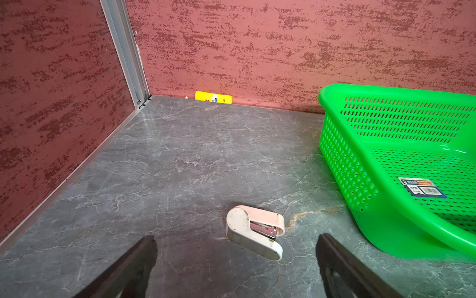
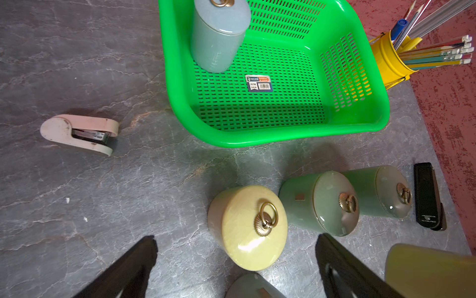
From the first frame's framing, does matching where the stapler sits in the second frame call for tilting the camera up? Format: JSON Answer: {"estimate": "no"}
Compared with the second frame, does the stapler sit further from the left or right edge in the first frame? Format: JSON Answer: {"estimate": "left"}
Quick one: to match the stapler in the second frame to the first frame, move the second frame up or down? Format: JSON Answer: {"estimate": "down"}
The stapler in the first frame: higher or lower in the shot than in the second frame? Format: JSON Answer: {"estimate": "lower"}
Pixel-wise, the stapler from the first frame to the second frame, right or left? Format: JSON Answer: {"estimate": "left"}
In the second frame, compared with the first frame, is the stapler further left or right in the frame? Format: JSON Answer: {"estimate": "left"}
